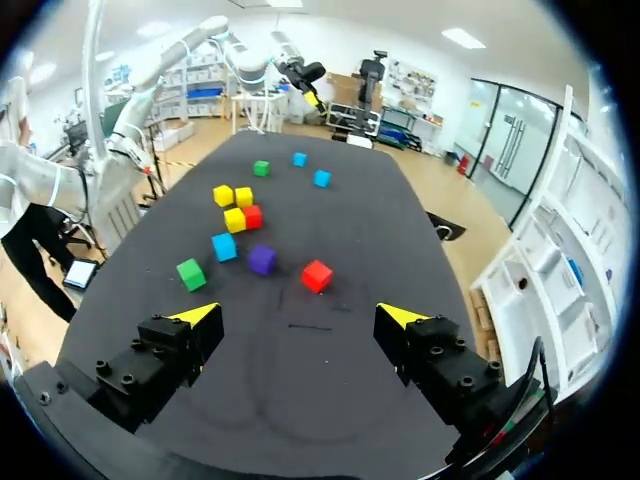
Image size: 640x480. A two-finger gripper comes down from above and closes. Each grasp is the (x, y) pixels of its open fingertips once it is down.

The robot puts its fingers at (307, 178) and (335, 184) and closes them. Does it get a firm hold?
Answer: Yes

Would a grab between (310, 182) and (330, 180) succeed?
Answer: No

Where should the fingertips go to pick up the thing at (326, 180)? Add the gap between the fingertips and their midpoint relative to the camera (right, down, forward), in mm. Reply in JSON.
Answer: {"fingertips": [[310, 179], [332, 183]], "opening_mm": 58, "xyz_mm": [37, -133, 529]}

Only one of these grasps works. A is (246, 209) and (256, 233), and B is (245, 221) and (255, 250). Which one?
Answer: A

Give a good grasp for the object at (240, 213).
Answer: [[221, 229], [264, 214]]

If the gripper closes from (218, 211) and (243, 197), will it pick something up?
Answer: No

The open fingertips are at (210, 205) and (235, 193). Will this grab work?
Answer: Yes

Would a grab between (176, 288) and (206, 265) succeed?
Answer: Yes

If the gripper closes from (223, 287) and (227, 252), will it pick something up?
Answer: No

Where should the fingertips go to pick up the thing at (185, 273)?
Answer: [[179, 286], [207, 271]]

